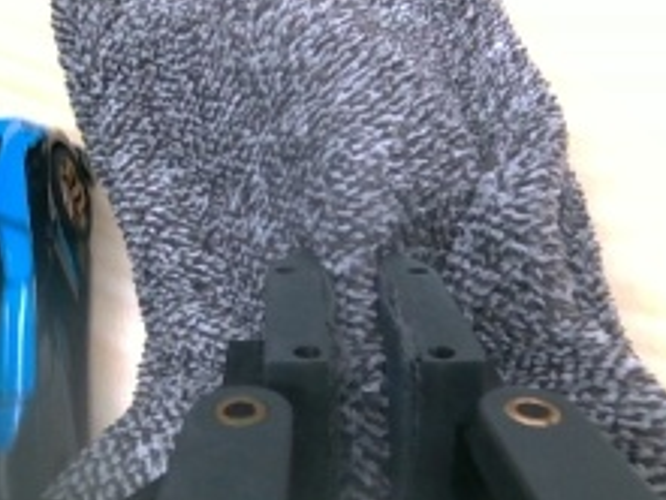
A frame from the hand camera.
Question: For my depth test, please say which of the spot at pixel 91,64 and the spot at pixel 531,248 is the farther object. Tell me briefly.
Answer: the spot at pixel 91,64

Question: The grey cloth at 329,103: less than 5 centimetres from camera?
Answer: nope

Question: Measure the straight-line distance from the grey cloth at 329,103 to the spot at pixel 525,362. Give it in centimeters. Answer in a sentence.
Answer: My estimate is 5.5 centimetres.

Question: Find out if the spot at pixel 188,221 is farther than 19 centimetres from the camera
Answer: nope

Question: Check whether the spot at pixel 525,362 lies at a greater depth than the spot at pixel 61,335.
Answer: nope

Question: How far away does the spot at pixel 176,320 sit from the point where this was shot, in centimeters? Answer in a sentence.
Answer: That's 11.2 centimetres.

